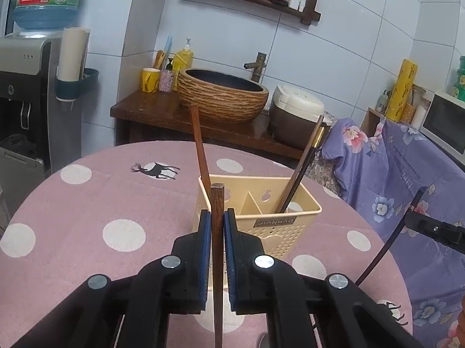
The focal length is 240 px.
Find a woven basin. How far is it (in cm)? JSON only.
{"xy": [223, 93], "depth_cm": 80.4}
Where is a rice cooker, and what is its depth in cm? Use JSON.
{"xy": [296, 116], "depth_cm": 77.6}
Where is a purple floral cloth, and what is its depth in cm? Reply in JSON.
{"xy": [411, 186], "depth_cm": 76.6}
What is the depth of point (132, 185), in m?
0.46
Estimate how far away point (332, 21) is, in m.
1.01
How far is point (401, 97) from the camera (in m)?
0.96
